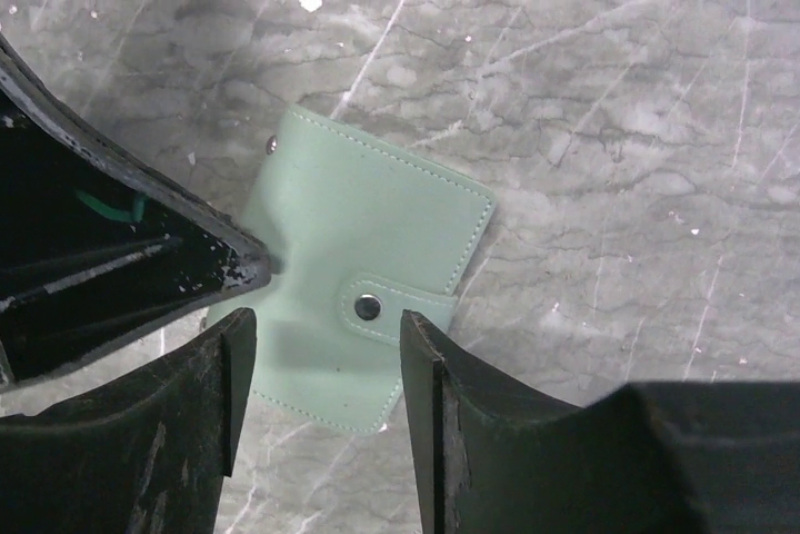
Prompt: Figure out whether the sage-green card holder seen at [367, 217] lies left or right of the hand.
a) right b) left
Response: a

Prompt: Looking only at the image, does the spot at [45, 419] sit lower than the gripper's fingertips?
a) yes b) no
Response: a

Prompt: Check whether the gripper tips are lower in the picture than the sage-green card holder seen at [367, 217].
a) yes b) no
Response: a

